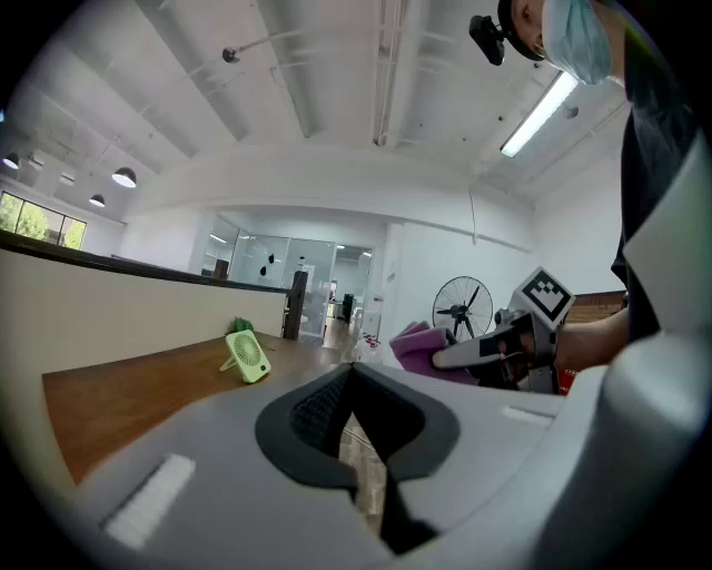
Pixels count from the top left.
<question>Compare the fan at (248,356) with the cloth at (428,347): which one is closer to the camera?</question>
<answer>the cloth</answer>
<question>How far off is the spot at (352,313) from whoever took this picture?</question>
<answer>~427 cm</answer>
<question>What's the distance to the spot at (206,238) from the camera position?</question>
<answer>~284 cm</answer>
<question>Compute the depth of the spot at (346,154) in camera coordinates.</question>
<answer>~223 cm</answer>
<question>Camera-wise, the spot at (228,251) or the spot at (219,321), which is closer?</question>
<answer>the spot at (219,321)</answer>
<question>How much farther off is the spot at (444,170) than the spot at (418,363)?</question>
<answer>~198 cm</answer>
